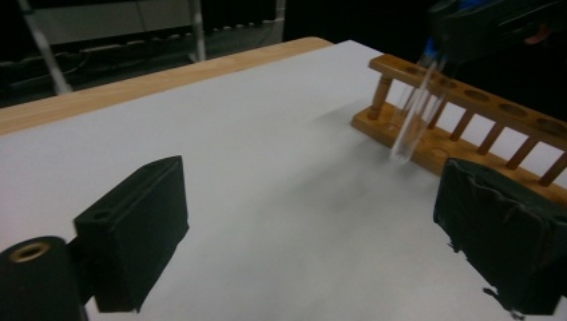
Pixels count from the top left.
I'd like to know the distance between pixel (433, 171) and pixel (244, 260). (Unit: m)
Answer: 0.218 m.
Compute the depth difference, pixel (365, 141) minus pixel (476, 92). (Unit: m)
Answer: 0.069 m.
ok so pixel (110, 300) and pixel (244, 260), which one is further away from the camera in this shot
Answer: Pixel (244, 260).
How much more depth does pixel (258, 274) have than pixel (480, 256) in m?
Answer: 0.135 m.
